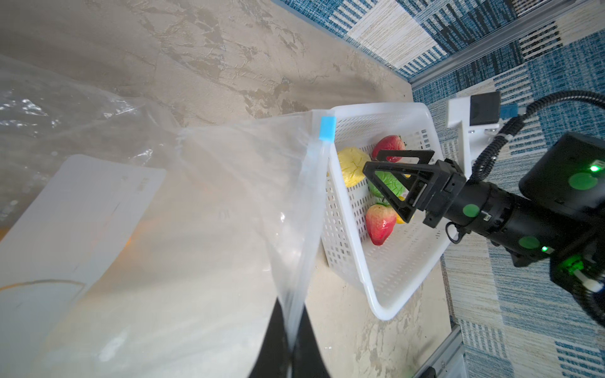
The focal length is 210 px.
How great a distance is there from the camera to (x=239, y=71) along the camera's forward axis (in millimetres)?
320

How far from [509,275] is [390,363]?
1.334 ft

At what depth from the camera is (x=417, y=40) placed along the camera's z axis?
1.869ft

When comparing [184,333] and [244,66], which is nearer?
[184,333]

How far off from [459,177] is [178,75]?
34.9 cm

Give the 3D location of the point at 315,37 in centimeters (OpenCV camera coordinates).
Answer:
(5.3, -28.2, 44.1)

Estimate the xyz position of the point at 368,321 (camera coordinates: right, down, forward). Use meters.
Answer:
(0.147, 0.244, 0.399)

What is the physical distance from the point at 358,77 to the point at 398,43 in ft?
0.598

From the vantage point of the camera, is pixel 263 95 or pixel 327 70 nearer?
pixel 263 95

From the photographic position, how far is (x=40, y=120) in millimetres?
190

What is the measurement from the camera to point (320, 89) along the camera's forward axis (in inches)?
16.70

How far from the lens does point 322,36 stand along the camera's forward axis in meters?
0.454

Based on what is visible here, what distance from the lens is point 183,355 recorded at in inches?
8.87

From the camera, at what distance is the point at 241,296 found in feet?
0.884

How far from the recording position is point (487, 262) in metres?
0.581

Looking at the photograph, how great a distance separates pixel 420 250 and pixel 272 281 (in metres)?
0.274

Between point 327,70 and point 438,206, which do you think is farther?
point 327,70
